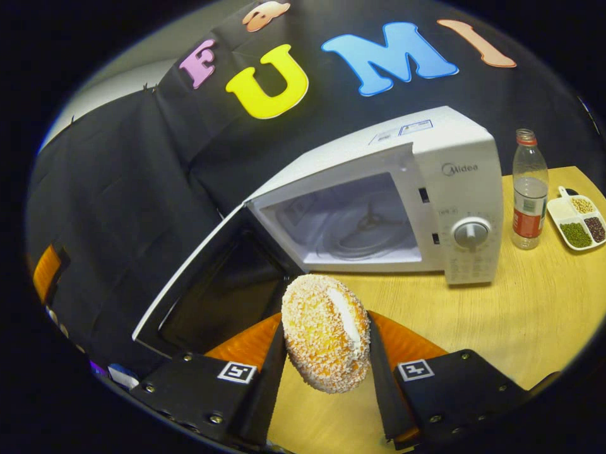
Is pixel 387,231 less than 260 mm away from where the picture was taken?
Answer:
no
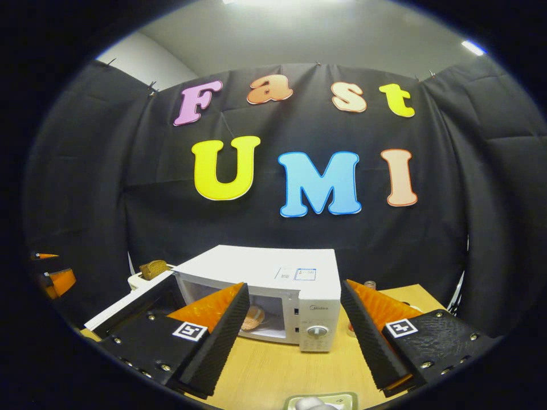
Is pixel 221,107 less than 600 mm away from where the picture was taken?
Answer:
no
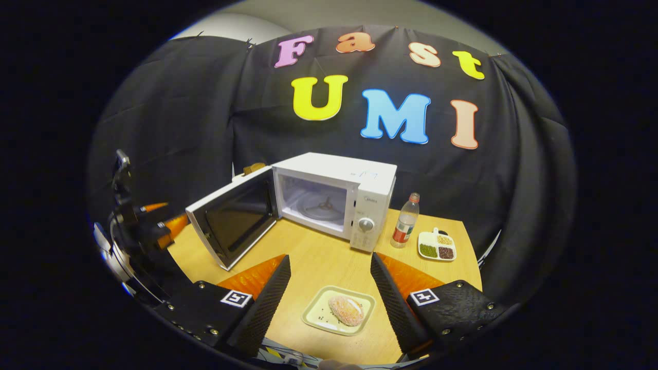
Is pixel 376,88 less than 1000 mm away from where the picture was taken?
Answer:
yes
